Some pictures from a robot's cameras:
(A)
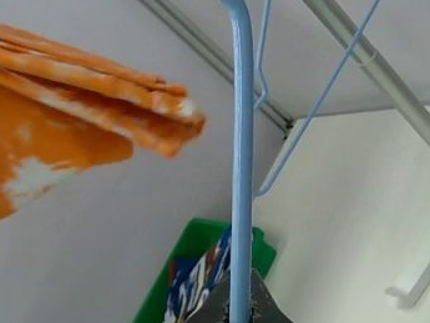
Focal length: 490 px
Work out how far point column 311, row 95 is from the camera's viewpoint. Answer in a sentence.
The distance from the camera to point column 311, row 95 is 957 mm.
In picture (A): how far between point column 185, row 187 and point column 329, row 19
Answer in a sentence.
The distance from point column 185, row 187 to point column 329, row 19 is 587 mm.
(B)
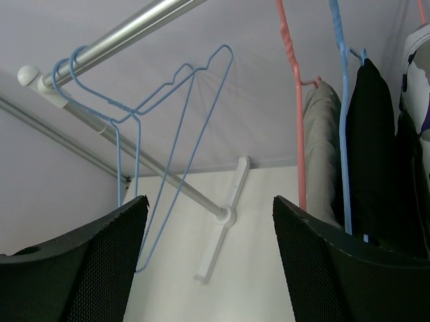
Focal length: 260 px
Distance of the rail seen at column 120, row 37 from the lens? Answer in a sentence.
The rail seen at column 120, row 37 sits 246 mm from the camera.
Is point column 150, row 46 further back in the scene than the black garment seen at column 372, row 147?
yes
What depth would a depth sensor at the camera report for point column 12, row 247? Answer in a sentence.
Along the camera's viewing axis, point column 12, row 247 is 758 mm out.
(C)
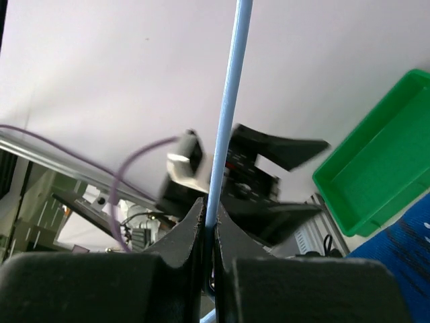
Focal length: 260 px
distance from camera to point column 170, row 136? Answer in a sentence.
The range from the camera to point column 170, row 136 is 730 mm.
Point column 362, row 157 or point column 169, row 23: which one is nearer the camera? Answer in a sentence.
Comparing point column 362, row 157 with point column 169, row 23, the nearer to the camera is point column 169, row 23.
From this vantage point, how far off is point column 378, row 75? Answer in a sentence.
The distance from the camera to point column 378, row 75 is 636 mm.
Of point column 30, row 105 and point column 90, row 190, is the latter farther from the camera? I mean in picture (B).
yes
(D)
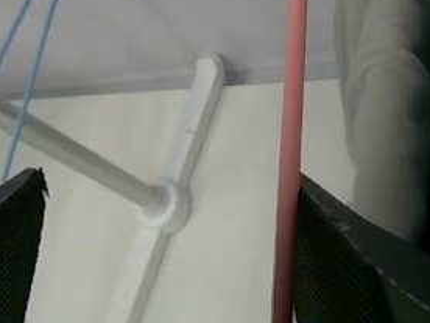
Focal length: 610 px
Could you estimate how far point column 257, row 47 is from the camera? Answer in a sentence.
Measured from the camera, point column 257, row 47 is 684 mm away.
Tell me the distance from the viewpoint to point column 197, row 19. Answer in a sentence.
In camera coordinates, point column 197, row 19 has a depth of 647 mm.
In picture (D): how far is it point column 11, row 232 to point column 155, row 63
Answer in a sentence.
The Euclidean distance from point column 11, row 232 to point column 155, row 63 measures 648 mm.
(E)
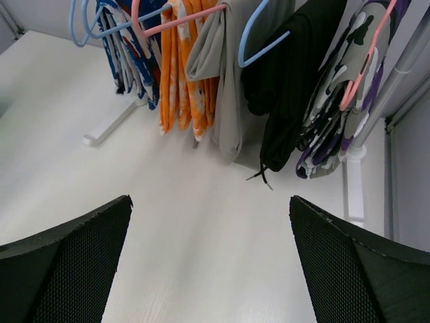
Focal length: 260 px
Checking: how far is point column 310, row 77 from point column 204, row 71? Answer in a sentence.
Point column 204, row 71 lies at a distance from point column 310, row 77 of about 136 mm.
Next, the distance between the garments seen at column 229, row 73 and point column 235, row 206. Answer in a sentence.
The distance of the garments seen at column 229, row 73 from point column 235, row 206 is about 290 mm.
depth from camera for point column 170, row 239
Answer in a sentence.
Relative to the camera, point column 170, row 239 sits at a depth of 514 mm.
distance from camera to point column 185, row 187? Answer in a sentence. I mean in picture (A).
Judging by eye, point column 185, row 187 is 990 mm from the camera.
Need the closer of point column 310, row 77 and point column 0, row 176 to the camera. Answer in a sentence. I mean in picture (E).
Of point column 310, row 77 and point column 0, row 176, the one in front from the camera's view is point column 310, row 77.
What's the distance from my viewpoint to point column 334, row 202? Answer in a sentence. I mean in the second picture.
The depth at point column 334, row 202 is 263 mm.
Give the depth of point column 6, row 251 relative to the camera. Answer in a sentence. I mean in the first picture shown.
Measured from the camera, point column 6, row 251 is 824 mm away.
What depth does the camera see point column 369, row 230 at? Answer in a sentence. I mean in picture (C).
Point column 369, row 230 sits 591 mm from the camera.
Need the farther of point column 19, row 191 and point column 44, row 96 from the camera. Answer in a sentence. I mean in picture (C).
Between point column 19, row 191 and point column 44, row 96, the object deeper in the scene is point column 19, row 191.
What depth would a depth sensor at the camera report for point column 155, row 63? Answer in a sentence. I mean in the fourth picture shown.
The picture puts point column 155, row 63 at a depth of 752 mm.
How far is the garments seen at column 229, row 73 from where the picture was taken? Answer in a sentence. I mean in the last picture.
The garments seen at column 229, row 73 sit 350 mm from the camera.
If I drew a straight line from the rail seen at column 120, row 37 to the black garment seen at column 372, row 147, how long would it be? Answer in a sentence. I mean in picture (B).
A straight line from the rail seen at column 120, row 37 to the black garment seen at column 372, row 147 would be 275 mm long.
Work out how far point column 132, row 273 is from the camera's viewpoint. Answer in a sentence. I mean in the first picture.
The picture puts point column 132, row 273 at a depth of 933 mm.
